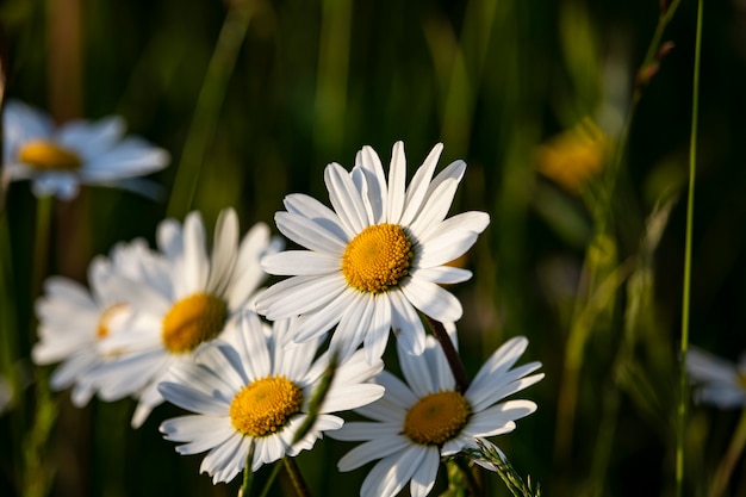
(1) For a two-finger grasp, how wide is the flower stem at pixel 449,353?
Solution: 0.2 centimeters
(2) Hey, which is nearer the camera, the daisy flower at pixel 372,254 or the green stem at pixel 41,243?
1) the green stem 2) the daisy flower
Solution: 2) the daisy flower
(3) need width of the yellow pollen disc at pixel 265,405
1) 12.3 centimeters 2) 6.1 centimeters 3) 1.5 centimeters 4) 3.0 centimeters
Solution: 3) 1.5 centimeters
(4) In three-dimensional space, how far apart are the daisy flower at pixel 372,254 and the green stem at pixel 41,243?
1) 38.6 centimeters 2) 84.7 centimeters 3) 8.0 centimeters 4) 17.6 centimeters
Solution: 4) 17.6 centimeters
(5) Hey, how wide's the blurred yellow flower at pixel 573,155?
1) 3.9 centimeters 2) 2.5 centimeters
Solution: 2) 2.5 centimeters
